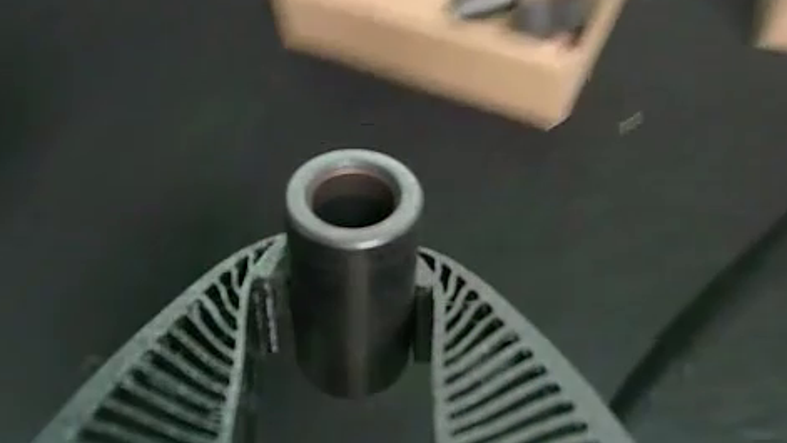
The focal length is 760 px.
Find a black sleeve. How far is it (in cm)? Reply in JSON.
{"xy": [353, 254], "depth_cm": 10.3}
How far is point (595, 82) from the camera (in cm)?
36.6
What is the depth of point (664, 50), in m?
0.376
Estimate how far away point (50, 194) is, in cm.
36.0
